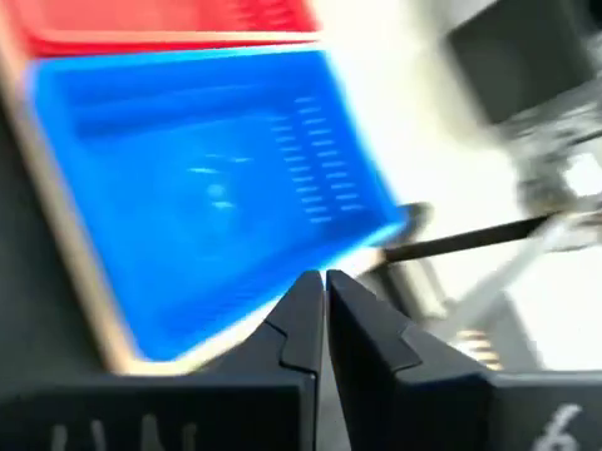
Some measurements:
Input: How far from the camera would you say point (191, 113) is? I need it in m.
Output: 0.292
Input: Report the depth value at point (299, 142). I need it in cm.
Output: 34.6
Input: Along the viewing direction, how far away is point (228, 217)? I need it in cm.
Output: 29.2
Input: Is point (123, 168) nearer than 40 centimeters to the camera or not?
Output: Yes
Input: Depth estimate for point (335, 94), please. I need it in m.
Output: 0.332
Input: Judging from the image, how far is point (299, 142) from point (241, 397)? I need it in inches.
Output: 12.7
